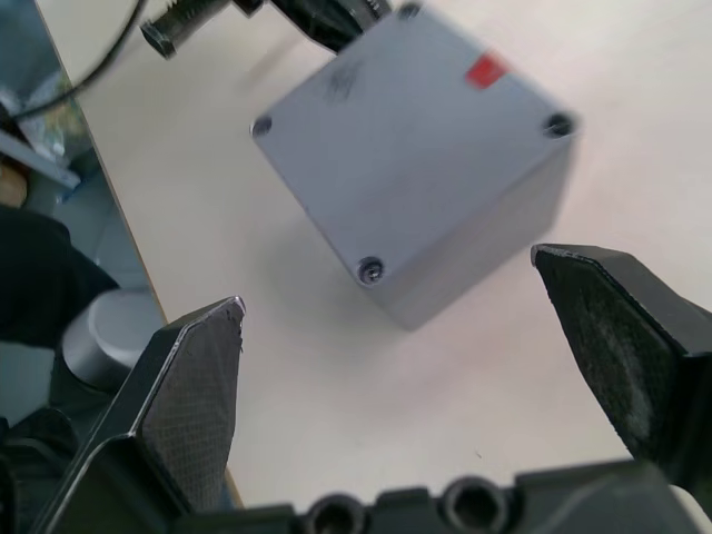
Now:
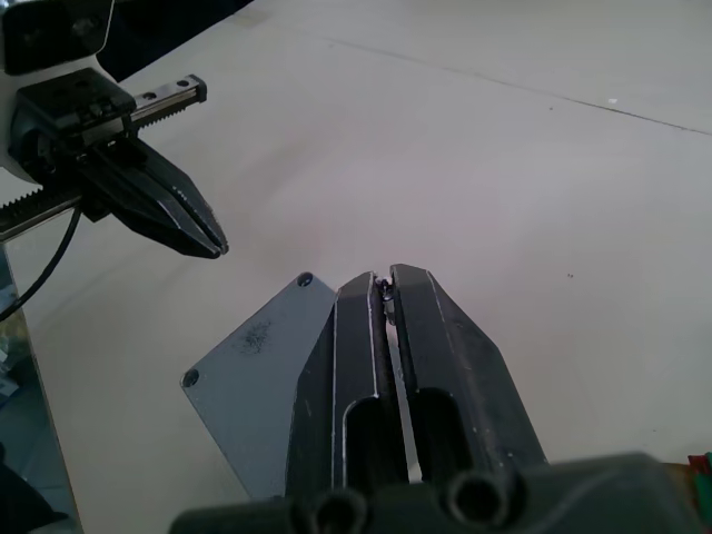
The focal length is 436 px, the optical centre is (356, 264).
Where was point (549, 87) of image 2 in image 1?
out of view
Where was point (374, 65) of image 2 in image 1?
out of view
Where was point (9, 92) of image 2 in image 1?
out of view
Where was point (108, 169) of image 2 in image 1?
out of view
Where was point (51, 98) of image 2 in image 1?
out of view
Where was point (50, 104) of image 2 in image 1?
out of view
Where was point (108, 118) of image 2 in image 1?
out of view
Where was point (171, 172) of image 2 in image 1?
out of view
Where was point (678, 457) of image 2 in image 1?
out of view
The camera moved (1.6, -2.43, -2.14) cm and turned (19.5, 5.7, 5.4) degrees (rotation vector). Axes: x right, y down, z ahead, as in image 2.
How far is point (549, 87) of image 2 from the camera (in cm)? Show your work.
Same point in image 1: out of view, so can't triangulate
Estimated depth ≈ 34.0 cm
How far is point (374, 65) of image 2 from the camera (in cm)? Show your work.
Same point in image 1: out of view, so can't triangulate
Estimated depth ≈ 44.2 cm
